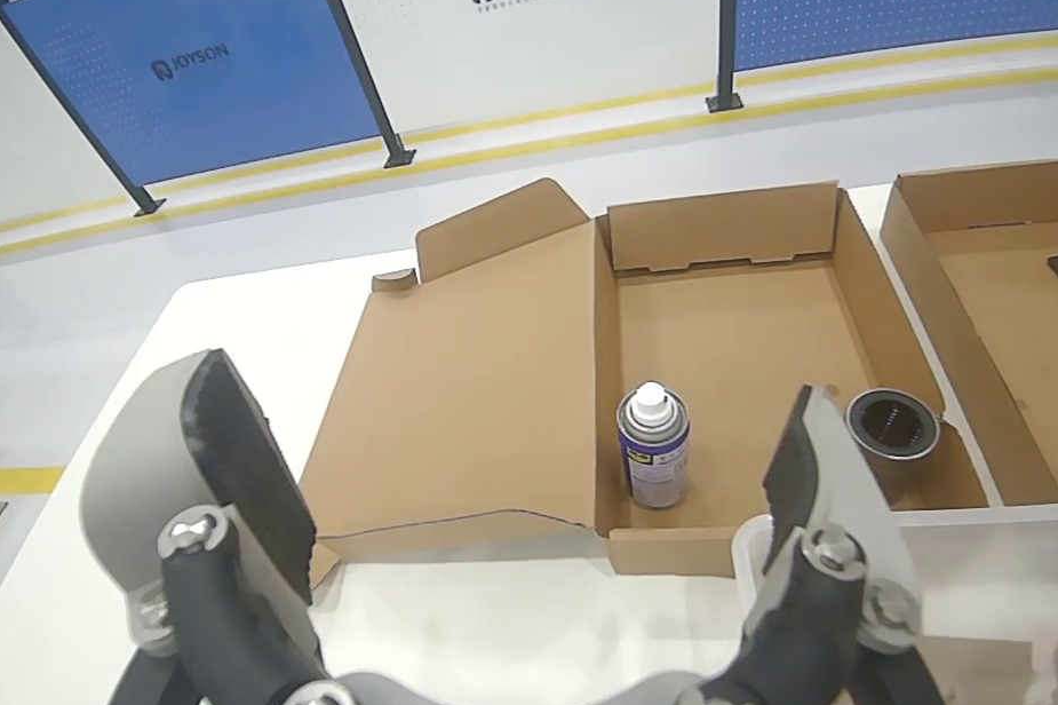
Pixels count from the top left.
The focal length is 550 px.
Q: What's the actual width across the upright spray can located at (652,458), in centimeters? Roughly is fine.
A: About 4 cm, judging by the image.
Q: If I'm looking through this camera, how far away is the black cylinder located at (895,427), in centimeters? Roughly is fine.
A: Roughly 33 cm from the viewpoint.
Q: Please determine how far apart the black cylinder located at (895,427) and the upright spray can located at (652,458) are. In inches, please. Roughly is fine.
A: Roughly 6 in in a straight line.
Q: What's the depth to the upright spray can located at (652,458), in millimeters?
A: 333 mm.
